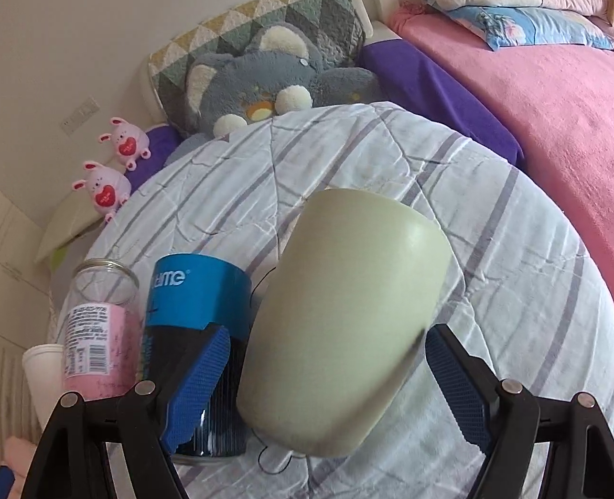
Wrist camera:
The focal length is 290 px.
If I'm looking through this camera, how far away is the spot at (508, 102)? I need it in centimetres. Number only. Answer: 40.4
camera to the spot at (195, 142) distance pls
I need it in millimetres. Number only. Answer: 727
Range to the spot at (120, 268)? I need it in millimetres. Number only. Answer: 206
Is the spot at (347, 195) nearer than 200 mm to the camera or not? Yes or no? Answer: yes
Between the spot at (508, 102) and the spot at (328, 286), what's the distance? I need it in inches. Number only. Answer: 21.6
